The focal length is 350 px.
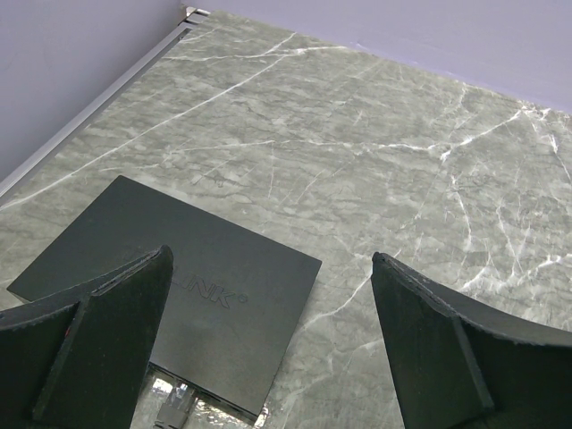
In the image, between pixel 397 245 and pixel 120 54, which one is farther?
pixel 120 54

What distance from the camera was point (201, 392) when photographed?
200mm

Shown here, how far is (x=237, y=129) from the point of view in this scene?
334 mm

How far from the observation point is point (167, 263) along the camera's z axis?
14.4 cm

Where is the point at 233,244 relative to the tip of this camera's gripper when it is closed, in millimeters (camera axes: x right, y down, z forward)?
(-28, 1, 82)

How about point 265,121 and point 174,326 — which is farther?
point 265,121

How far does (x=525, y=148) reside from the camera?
37.4cm

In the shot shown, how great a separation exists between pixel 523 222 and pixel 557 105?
0.737ft

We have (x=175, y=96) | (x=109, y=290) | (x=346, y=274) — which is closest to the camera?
(x=109, y=290)

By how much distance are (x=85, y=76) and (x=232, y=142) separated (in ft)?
0.577

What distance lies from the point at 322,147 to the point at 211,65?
0.546 ft

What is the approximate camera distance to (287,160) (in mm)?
318

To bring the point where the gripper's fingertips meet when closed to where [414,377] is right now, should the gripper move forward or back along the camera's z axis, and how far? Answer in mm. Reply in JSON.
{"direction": "back", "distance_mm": 48}

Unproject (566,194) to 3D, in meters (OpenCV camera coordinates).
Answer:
(0.276, -0.022, 0.339)

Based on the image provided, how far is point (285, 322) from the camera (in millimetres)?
207

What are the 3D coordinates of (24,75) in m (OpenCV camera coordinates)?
(-0.221, -0.120, 0.293)

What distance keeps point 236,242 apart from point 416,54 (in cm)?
36.4

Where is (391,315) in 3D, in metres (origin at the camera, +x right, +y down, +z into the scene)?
(0.038, 0.035, 0.124)

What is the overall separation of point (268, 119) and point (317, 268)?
181 mm

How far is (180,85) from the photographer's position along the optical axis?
362 mm

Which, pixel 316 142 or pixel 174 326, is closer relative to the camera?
pixel 174 326

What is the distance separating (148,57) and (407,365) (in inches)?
17.07

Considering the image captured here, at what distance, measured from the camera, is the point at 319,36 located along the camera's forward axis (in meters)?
0.458

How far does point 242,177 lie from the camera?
0.299 m

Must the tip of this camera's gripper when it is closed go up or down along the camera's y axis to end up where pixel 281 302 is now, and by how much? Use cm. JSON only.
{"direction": "down", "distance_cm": 3.5}

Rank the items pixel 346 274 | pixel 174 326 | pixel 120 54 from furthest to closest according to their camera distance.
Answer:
pixel 120 54
pixel 346 274
pixel 174 326

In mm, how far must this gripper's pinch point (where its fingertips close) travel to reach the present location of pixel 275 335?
73
